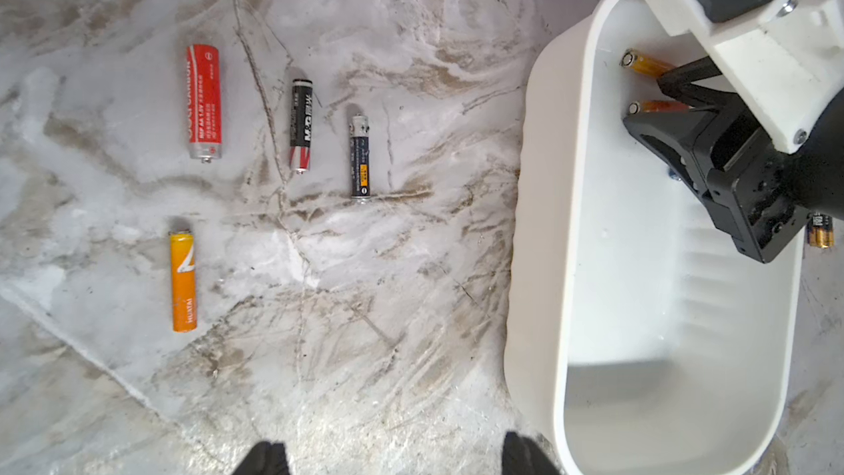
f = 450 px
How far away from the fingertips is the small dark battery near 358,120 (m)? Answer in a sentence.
The gap from the gripper tips to the small dark battery near 358,120 is around 0.167 m.
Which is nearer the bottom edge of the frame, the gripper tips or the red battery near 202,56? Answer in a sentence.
The gripper tips are nearer the bottom of the frame than the red battery near 202,56.
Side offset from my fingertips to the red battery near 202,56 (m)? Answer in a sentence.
Seen from the wrist camera, the red battery near 202,56 is offset from the fingertips by 0.088 m to the left.
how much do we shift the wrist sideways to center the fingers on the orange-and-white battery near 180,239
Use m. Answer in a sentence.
With respect to the gripper tips, the lateral displacement of the orange-and-white battery near 180,239 is 0.099 m to the left.
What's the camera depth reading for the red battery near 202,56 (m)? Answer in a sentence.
The camera is separated from the red battery near 202,56 by 0.202 m.
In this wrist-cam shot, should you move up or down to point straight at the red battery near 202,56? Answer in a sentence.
Aiming the end effector at the red battery near 202,56 requires, in the camera image, a move up.
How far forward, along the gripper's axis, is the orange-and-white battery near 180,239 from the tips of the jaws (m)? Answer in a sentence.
To be level with the orange-and-white battery near 180,239, the gripper must still advance 0.115 m.
